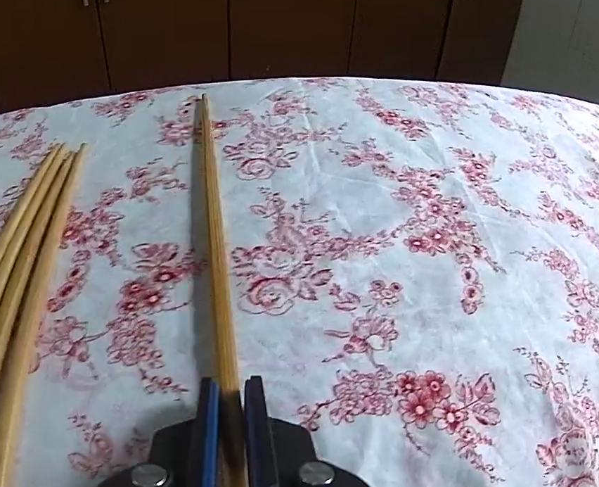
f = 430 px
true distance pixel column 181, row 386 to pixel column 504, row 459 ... 0.11 meters
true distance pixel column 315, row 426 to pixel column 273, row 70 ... 1.38 meters
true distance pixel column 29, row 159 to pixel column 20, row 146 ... 0.02 meters
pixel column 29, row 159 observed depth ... 0.20 meters
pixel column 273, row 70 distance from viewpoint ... 1.35 meters
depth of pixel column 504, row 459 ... 0.12 meters
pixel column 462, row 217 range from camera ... 0.21 meters
